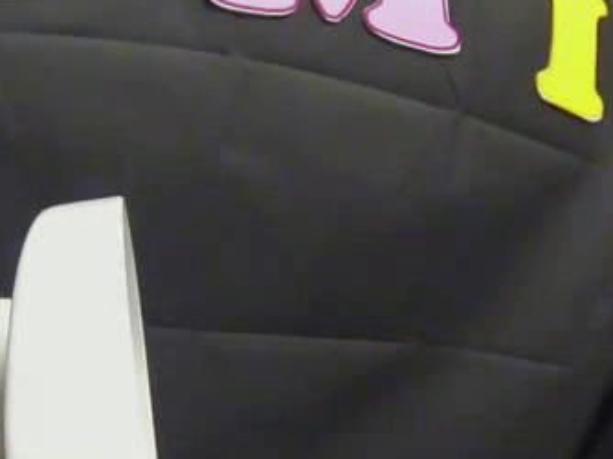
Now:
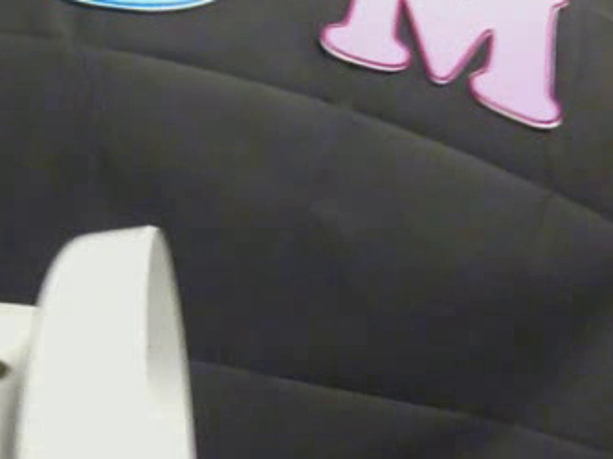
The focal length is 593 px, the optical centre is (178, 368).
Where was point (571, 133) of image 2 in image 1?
[475, 56]
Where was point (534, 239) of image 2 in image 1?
[452, 165]
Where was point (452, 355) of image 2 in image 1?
[385, 289]
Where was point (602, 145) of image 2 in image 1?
[509, 65]
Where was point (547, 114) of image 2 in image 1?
[448, 41]
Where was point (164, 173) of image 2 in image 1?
[63, 148]
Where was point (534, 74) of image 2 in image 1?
[430, 3]
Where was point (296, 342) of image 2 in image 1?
[224, 296]
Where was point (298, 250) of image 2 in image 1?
[210, 204]
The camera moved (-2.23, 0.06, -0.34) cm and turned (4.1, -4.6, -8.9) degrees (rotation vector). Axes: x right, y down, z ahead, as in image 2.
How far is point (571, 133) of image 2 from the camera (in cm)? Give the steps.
Match in image 1: (475, 56)
Lens distortion: too large to triangulate
Estimated depth ≈ 65.5 cm
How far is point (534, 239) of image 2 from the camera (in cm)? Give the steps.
Match in image 1: (452, 165)
Lens distortion: too large to triangulate
Estimated depth ≈ 71.8 cm
